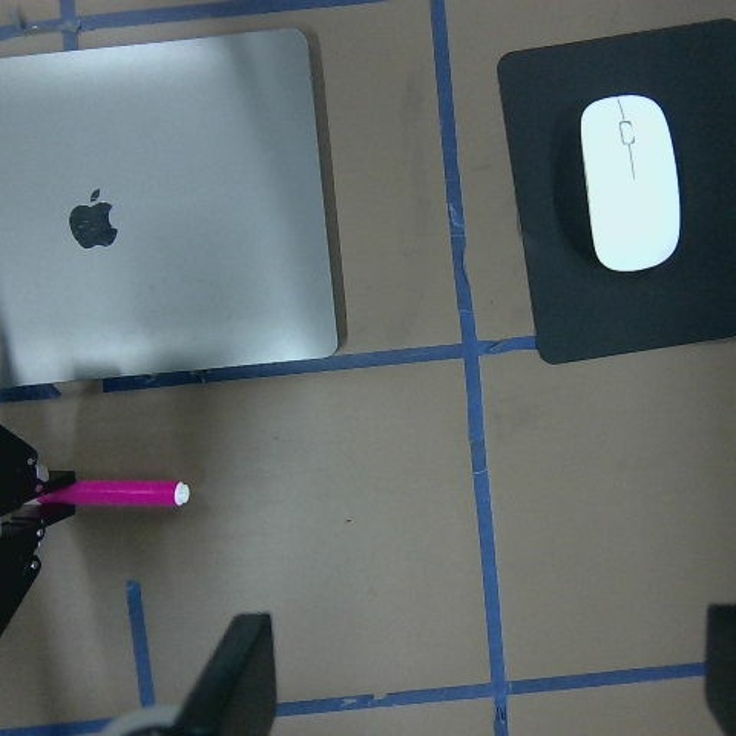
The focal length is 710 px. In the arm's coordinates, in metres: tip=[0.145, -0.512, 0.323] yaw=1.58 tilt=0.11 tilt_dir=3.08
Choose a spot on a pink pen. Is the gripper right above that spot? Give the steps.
Pink pen: at (83, 491)
Where the gripper would land: (449, 451)
Offset right in the image ≈ -0.238 m
Offset up in the image ≈ -0.017 m
Image right, in the arm's axes = (cos(yaw), sin(yaw)) = (cos(1.58), sin(1.58)) = (-0.009, 1.000)
Image up, in the arm's axes = (-sin(yaw), cos(yaw)) = (-1.000, -0.009)
Move = offset right * image right + offset up * image up = -0.238 * (-0.009, 1.000) + (-0.017) * (-1.000, -0.009) = (0.019, -0.238) m
Goal = tip + move = (0.145, -0.512) + (0.019, -0.238) = (0.164, -0.750) m
Distance to move = sqrt(0.019^2 + (-0.238)^2) = 0.239 m
Lined up (within 0.02 m)? 0.239 >= 0.02, so no
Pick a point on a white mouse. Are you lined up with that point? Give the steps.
White mouse: at (629, 152)
Where the gripper would land: (449, 451)
Offset right in the image ≈ 0.118 m
Offset up in the image ≈ 0.192 m
Image right, in the arm's axes = (cos(yaw), sin(yaw)) = (cos(1.58), sin(1.58)) = (-0.009, 1.000)
Image up, in the arm's axes = (-sin(yaw), cos(yaw)) = (-1.000, -0.009)
Move = offset right * image right + offset up * image up = 0.118 * (-0.009, 1.000) + 0.192 * (-1.000, -0.009) = (-0.193, 0.116) m
Goal = tip + move = (0.145, -0.512) + (-0.193, 0.116) = (-0.048, -0.396) m
Distance to move = sqrt((-0.193)^2 + 0.116^2) = 0.225 m
Lined up (within 0.02 m)? 0.225 >= 0.02, so no
